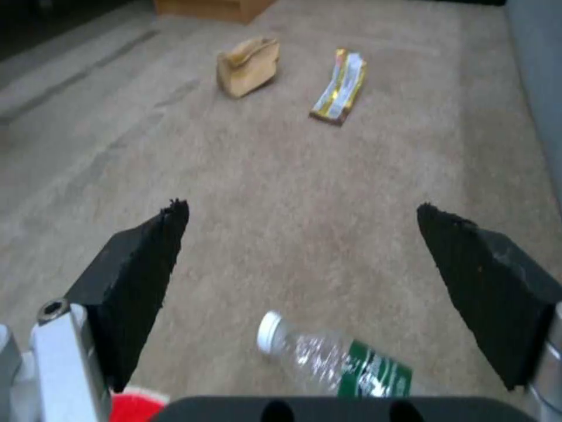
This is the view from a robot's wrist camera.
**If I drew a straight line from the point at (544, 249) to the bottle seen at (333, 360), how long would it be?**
About 342 mm.

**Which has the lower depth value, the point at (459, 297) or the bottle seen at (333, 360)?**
The point at (459, 297).

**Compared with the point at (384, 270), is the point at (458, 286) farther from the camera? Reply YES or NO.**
NO.

